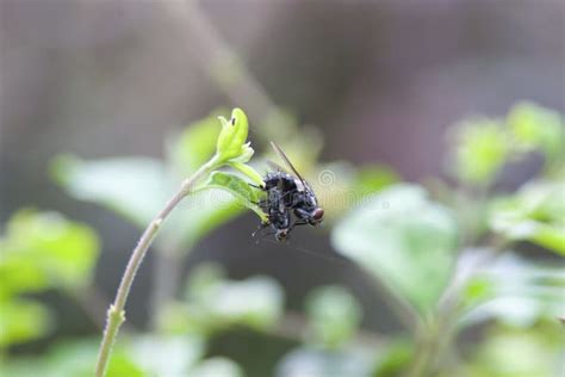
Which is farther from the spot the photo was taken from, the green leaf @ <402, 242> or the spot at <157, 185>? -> spot at <157, 185>
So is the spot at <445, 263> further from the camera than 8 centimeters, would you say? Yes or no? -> yes
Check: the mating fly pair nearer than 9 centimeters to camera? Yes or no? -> no
